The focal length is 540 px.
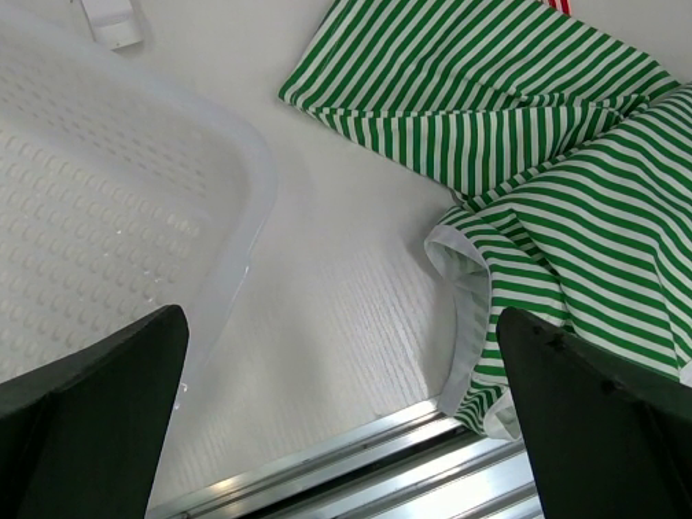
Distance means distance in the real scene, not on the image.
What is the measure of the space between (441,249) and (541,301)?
0.230ft

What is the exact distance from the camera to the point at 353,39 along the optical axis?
0.374 meters

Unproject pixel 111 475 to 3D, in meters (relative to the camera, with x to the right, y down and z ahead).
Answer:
(-0.046, 0.042, 0.105)

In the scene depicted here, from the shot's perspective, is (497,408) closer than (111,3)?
Yes

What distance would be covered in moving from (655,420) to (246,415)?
0.301 meters

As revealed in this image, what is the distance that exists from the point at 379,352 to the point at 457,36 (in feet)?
0.735

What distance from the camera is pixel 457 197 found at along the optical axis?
372mm

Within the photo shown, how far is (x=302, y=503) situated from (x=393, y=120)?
0.255 meters

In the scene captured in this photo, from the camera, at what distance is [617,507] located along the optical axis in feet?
0.289

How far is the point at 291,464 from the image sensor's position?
1.135 ft

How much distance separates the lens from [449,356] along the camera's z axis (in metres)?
0.364

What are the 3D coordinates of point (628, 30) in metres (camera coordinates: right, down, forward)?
(0.219, -0.178, 0.407)

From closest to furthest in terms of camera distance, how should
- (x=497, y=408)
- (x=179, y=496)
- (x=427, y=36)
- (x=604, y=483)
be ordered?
(x=604, y=483), (x=497, y=408), (x=179, y=496), (x=427, y=36)

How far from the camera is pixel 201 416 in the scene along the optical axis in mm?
343

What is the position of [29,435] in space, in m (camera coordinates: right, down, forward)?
(-0.046, 0.026, 0.079)

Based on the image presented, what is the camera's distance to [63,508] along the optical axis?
88mm

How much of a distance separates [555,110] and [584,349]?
0.282m

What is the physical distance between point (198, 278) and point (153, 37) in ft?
0.562

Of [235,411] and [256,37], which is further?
[256,37]

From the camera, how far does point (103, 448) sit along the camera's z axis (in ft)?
0.333

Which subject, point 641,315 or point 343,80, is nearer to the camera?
point 641,315

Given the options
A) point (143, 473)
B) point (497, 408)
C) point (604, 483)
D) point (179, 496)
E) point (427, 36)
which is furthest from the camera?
point (427, 36)

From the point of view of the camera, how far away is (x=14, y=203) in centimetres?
34.5
